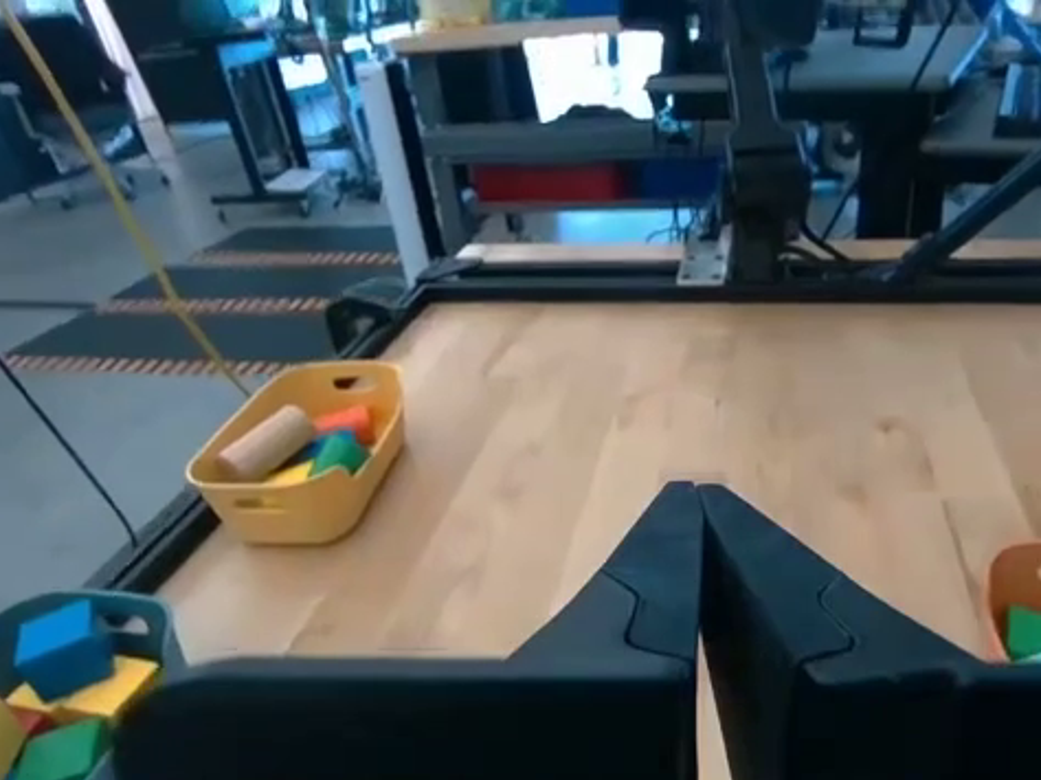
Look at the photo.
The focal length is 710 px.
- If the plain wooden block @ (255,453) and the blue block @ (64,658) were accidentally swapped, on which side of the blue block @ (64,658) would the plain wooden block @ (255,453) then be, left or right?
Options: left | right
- left
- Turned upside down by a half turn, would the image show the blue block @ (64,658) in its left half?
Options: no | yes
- no
